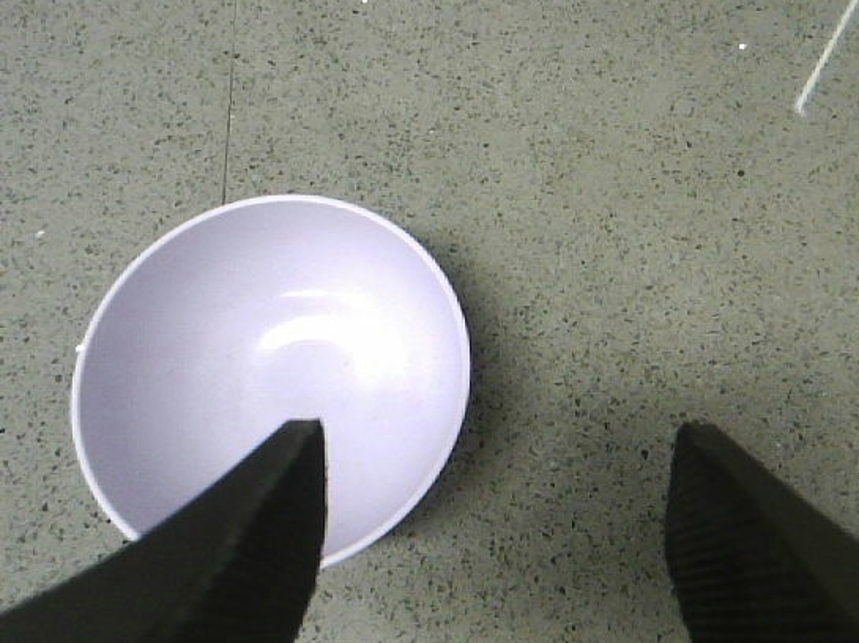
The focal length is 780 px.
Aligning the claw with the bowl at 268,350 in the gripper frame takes 9.2 centimeters left and 6.7 centimeters down.
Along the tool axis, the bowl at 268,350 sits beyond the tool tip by 18.3 centimeters.
